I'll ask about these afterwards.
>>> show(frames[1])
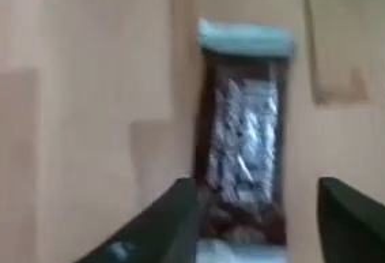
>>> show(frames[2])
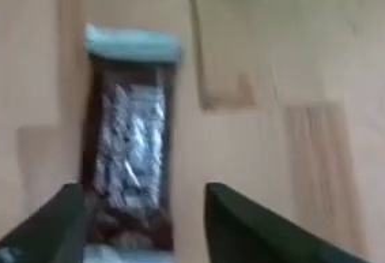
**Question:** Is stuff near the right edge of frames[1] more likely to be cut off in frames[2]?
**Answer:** No.

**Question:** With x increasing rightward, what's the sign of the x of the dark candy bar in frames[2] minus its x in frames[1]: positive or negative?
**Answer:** Negative.

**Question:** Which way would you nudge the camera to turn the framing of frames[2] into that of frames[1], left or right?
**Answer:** Left.

